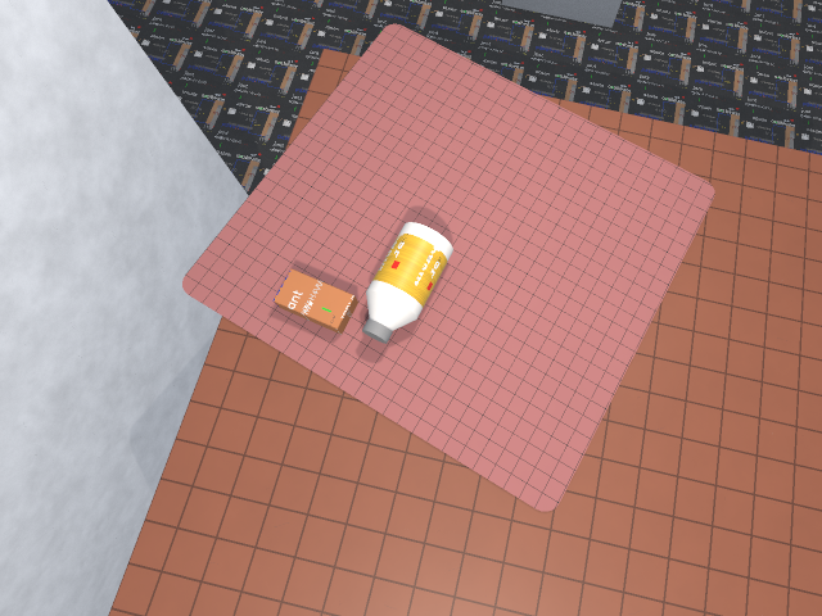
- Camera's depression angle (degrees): 73
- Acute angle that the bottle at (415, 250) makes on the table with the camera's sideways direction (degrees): 63
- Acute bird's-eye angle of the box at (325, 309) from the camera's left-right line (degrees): 25
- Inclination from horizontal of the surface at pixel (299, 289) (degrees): 0
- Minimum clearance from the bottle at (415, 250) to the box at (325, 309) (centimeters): 1.4
